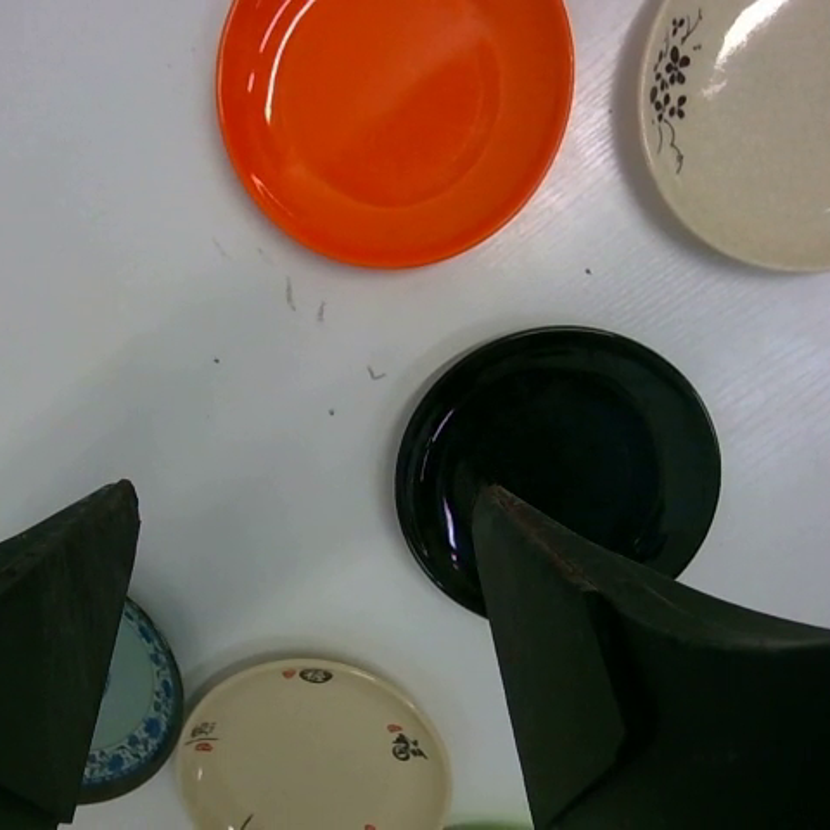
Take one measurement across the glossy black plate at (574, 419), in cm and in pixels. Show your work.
Real span ≈ 14.8 cm
Edges: (396, 494), (713, 431)
Span in the image = √((713 − 396)² + (494 − 431)²) = 323 px
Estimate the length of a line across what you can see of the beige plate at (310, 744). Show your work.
Real span ≈ 14.4 cm
Edges: (180, 744), (441, 744)
Span in the image = 441 − 180 = 261 px
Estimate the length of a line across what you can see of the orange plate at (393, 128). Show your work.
Real span ≈ 14.7 cm
Edges: (223, 134), (562, 134)
Span in the image = 562 − 223 = 339 px
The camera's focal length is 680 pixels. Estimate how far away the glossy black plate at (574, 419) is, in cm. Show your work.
Depth = focal length × real span / span in the image = 680 × 14.8 / 323 = 31.2 cm
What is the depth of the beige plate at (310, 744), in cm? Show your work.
Depth = focal length × real span / span in the image = 680 × 14.4 / 261 = 37.5 cm
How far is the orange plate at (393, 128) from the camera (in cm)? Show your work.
Depth = focal length × real span / span in the image = 680 × 14.7 / 339 = 29.5 cm
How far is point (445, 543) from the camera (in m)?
0.34
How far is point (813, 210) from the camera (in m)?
0.29
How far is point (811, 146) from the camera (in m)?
0.29
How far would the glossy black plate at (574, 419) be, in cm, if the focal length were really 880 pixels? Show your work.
Depth = focal length × real span / span in the image = 880 × 14.8 / 323 = 40.3 cm
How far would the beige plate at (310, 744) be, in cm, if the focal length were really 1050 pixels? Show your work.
Depth = focal length × real span / span in the image = 1050 × 14.4 / 261 = 57.9 cm
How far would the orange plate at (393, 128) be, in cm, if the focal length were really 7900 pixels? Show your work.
Depth = focal length × real span / span in the image = 7900 × 14.7 / 339 = 342.6 cm
